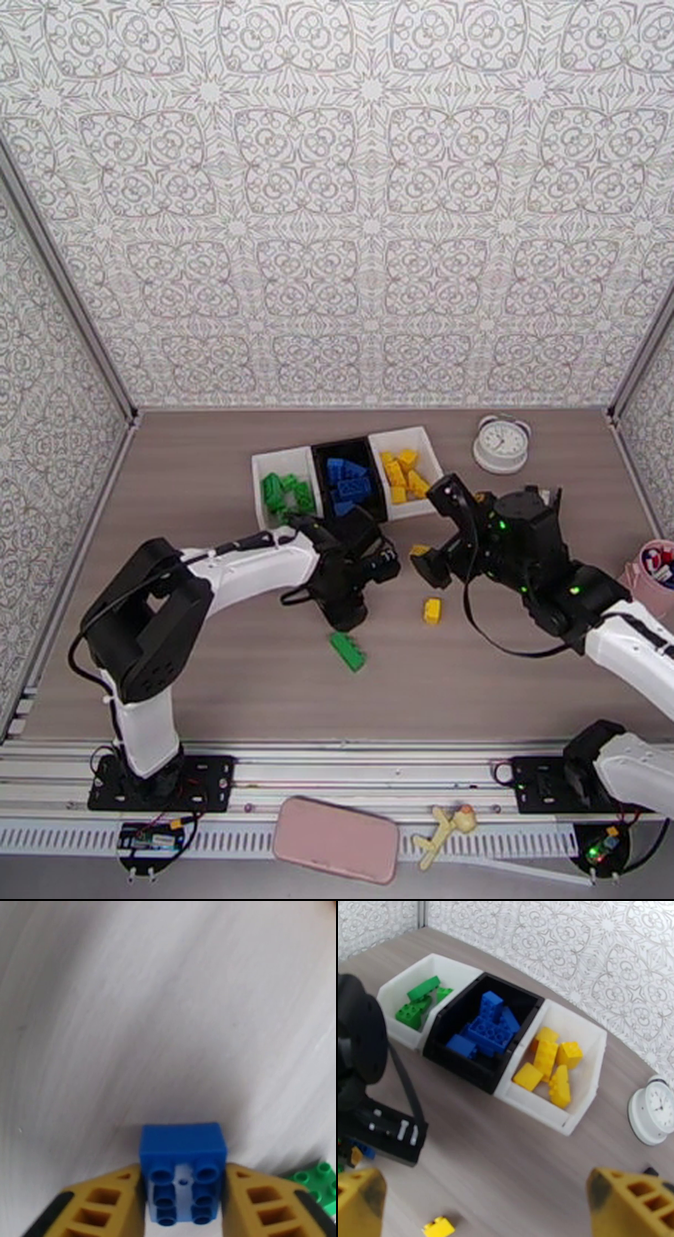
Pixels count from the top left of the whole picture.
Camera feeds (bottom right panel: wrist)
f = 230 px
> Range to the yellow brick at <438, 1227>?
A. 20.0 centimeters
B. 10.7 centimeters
A
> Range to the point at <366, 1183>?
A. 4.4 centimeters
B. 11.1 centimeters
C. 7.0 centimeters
C
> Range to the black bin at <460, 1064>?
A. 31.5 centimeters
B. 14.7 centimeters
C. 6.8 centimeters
A
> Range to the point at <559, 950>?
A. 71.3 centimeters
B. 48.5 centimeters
B
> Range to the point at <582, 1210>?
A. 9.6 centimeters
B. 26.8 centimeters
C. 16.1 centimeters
B
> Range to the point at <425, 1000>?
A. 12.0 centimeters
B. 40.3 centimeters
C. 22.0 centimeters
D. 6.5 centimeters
B
